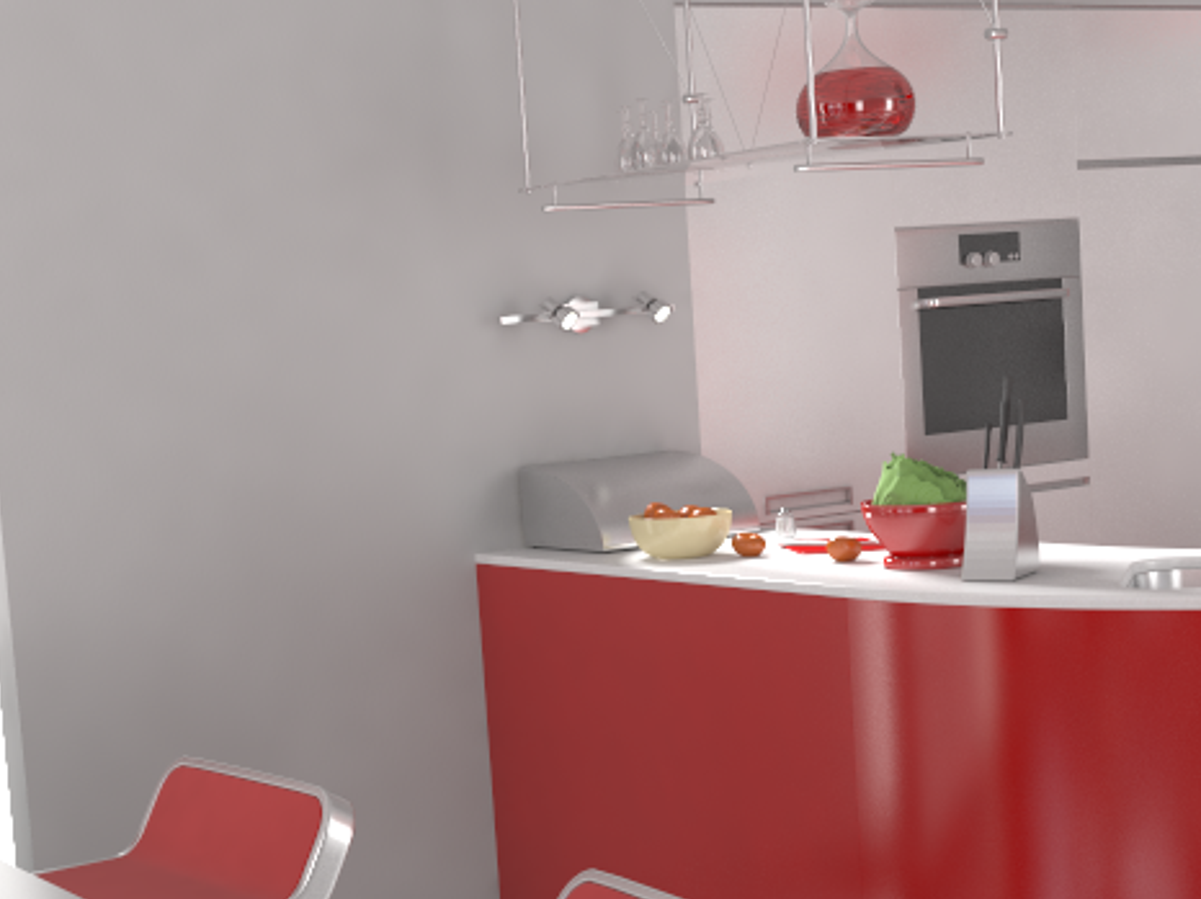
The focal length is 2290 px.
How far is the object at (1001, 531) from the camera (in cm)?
377.8
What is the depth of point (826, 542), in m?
4.452
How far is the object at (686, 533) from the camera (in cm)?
449.0
